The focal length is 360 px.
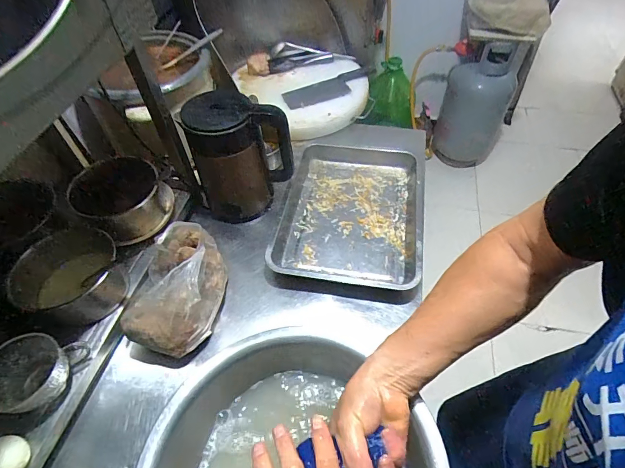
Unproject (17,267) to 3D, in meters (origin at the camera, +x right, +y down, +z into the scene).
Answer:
(-0.457, 0.052, 0.588)

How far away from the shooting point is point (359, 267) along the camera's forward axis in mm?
721

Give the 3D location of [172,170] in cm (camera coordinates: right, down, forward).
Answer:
(-30.0, -13.7, 80.3)

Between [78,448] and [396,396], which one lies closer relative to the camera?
[396,396]

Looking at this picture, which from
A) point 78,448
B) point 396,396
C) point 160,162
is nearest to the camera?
point 396,396

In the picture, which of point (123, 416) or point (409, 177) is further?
point (409, 177)

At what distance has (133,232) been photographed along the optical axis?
0.691 meters

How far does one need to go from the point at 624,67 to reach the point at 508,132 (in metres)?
0.739

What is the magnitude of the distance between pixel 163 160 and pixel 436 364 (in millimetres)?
658

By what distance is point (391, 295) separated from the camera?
0.678 m

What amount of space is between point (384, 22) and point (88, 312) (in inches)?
47.45

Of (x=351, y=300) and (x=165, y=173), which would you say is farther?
(x=165, y=173)

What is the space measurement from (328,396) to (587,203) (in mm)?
418

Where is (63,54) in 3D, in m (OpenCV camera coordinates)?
(-0.432, -0.313, 0.655)

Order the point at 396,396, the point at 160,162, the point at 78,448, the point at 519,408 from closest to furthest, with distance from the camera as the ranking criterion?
the point at 396,396 < the point at 519,408 < the point at 78,448 < the point at 160,162

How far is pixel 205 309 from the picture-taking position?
60.5cm

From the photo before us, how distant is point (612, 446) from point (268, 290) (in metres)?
0.563

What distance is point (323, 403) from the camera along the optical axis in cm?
53.8

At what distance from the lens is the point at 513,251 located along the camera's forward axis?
1.267 ft

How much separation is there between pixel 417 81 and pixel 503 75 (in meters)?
0.378

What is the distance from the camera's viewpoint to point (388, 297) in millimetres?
676

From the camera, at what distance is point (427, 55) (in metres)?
1.669

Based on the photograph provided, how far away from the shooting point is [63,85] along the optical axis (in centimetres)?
71.7
